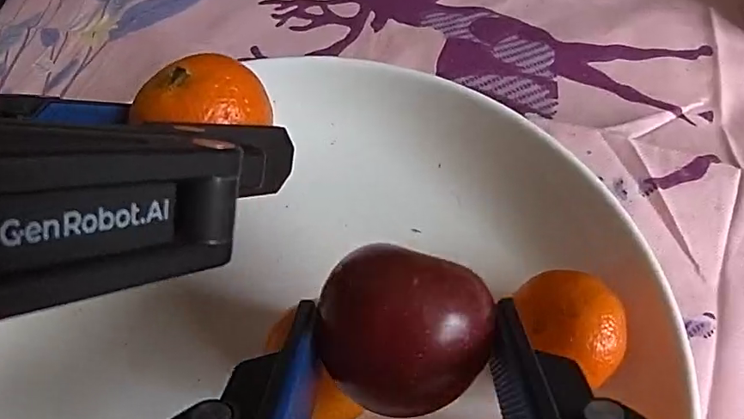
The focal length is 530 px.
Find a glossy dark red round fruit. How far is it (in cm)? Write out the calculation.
Location: (405, 323)
Opposite edges: (319, 310), (488, 358)
Apparent size = sqrt((488 - 319)^2 + (358 - 310)^2) = 176 px
Physical size: about 3.6 cm
Distance from the camera = focal length * physical size / apparent size = 530 * 3.6 / 176 = 10.8 cm
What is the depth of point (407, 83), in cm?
19.4
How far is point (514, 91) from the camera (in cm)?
23.0
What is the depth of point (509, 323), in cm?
10.5
